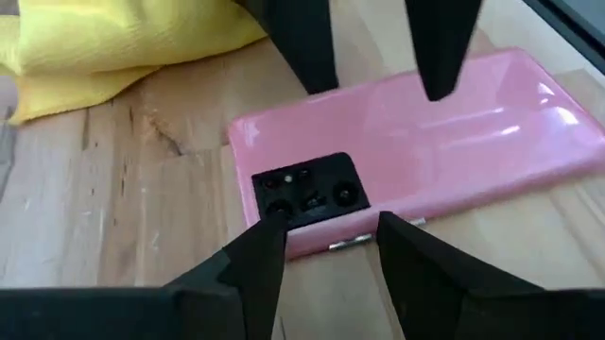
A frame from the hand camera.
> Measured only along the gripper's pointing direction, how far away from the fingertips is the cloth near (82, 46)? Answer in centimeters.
5.5 centimeters
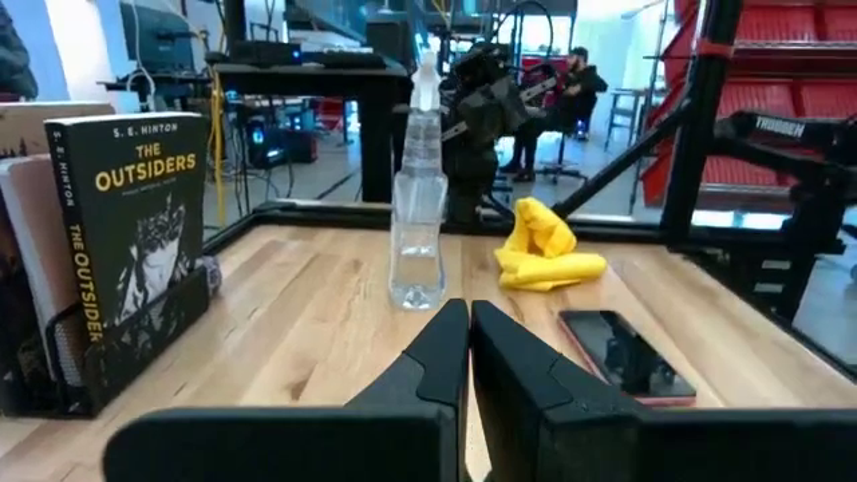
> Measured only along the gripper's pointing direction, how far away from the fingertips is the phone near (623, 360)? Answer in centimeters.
25.1 centimeters
